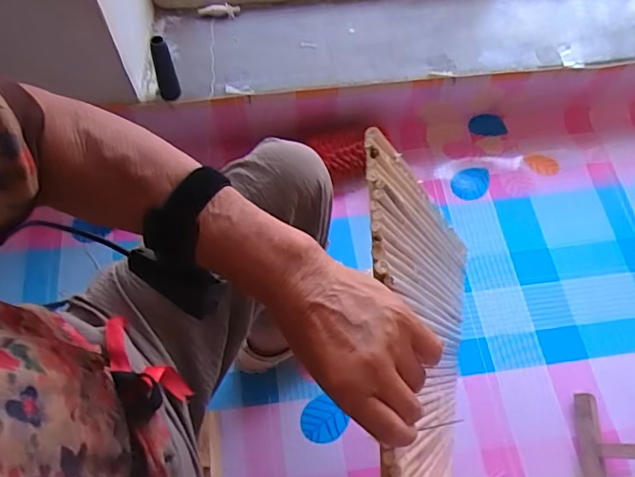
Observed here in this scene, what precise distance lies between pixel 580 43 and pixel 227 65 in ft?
2.176

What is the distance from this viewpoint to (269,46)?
0.921 m

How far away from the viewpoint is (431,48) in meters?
0.935

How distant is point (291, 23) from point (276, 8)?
6.7 centimetres

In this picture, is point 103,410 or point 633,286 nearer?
point 103,410

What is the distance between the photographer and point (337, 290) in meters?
0.317

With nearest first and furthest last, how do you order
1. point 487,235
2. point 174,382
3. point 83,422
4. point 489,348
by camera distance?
point 83,422
point 174,382
point 489,348
point 487,235

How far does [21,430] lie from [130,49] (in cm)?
85.8

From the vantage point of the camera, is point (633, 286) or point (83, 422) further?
point (633, 286)

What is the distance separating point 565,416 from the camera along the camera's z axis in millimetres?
792

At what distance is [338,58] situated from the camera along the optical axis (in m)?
0.920

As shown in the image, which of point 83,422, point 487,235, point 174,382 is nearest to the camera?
point 83,422

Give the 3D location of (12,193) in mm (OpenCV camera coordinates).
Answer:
(-173, -25, 282)

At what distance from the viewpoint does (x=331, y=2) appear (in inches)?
38.86

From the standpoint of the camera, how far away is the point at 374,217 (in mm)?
353

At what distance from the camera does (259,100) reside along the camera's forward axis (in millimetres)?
885

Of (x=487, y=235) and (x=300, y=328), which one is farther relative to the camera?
(x=487, y=235)

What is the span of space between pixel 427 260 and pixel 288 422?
42.4 centimetres

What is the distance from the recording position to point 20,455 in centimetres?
24.3

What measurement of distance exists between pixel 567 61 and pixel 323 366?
868 millimetres

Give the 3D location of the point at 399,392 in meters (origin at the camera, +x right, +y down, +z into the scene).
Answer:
(0.050, 0.093, 0.302)

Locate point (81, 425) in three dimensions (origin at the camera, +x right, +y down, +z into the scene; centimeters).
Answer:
(-13.8, 10.9, 29.0)

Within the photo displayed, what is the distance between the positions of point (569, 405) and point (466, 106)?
1.857 feet
